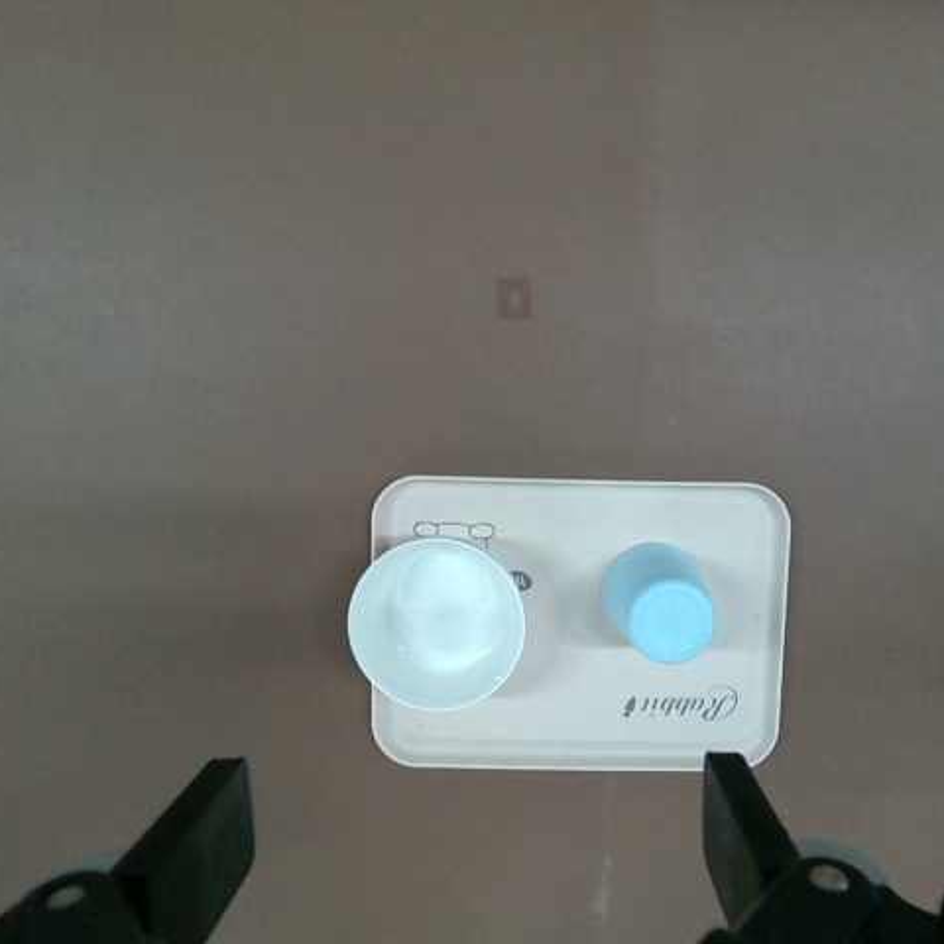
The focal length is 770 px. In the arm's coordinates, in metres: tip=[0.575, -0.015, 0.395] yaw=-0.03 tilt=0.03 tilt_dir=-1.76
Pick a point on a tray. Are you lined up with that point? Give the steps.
Tray: at (587, 703)
Where the gripper would land: (518, 504)
Offset right in the image ~ 0.050 m
Offset up in the image ~ -0.153 m
Image right, in the arm's axes = (cos(yaw), sin(yaw)) = (cos(-0.03), sin(-0.03)) = (1.000, -0.030)
Image up, in the arm's axes = (-sin(yaw), cos(yaw)) = (0.030, 1.000)
Move = offset right * image right + offset up * image up = 0.050 * (1.000, -0.030) + (-0.153) * (0.030, 1.000) = (0.045, -0.154) m
Goal = tip + move = (0.575, -0.015) + (0.045, -0.154) = (0.620, -0.169) m
Length of the move = sqrt(0.045**2 + (-0.154)**2) = 0.160 m
Lined up (within 0.02 m)? 0.160 >= 0.02, so no
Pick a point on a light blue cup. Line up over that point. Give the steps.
Light blue cup: at (655, 598)
Where the gripper would land: (518, 504)
Offset right in the image ~ 0.088 m
Offset up in the image ~ -0.049 m
Image right, in the arm's axes = (cos(yaw), sin(yaw)) = (cos(-0.03), sin(-0.03)) = (1.000, -0.030)
Image up, in the arm's axes = (-sin(yaw), cos(yaw)) = (0.030, 1.000)
Move = offset right * image right + offset up * image up = 0.088 * (1.000, -0.030) + (-0.049) * (0.030, 1.000) = (0.087, -0.052) m
Goal = tip + move = (0.575, -0.015) + (0.087, -0.052) = (0.662, -0.067) m
Length of the move = sqrt(0.087**2 + (-0.052)**2) = 0.101 m
Lined up already (within 0.02 m)? 0.101 >= 0.02, so no
